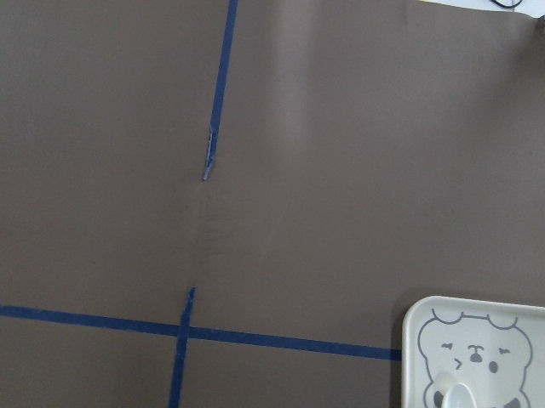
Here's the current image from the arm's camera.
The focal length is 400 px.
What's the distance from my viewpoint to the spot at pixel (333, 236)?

0.397 metres

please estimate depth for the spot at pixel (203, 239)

0.390 metres

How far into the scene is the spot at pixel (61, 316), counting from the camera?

0.365 metres

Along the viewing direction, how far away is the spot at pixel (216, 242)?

0.390 metres

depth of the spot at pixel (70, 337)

0.361 metres

